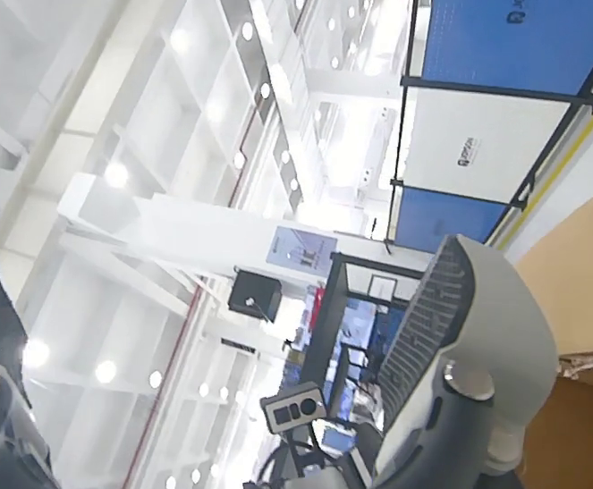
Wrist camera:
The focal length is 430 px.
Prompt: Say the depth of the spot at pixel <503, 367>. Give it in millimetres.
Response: 84 mm

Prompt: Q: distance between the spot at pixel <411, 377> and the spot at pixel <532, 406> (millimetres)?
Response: 21 mm

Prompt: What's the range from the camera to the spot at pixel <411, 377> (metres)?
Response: 0.090 m

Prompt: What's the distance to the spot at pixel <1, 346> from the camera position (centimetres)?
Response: 8.6 cm

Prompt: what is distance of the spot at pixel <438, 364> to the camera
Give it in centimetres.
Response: 8.2 cm

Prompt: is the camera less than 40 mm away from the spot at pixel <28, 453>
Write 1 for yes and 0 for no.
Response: 0

